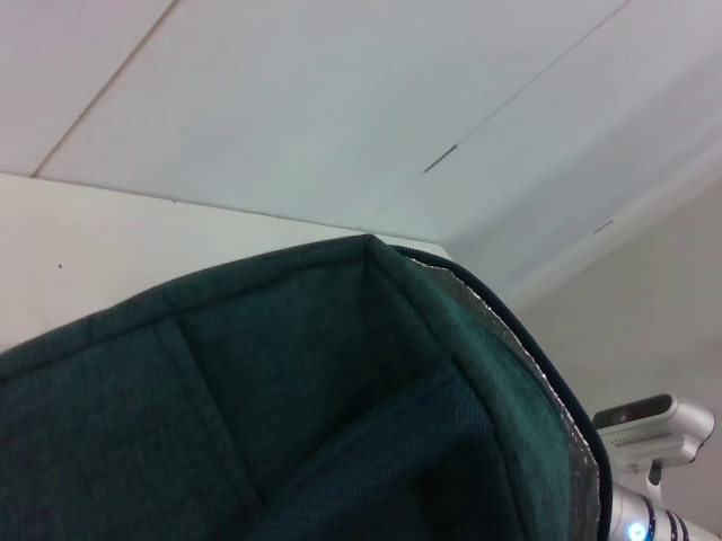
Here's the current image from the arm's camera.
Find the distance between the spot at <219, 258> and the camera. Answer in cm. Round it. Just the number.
55
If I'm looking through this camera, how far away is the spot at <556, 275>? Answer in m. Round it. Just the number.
1.49
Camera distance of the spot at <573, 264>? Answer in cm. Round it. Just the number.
148
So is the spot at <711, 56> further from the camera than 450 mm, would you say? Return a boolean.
true
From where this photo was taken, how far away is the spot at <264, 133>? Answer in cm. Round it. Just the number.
51
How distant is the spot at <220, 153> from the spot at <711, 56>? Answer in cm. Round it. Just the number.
59
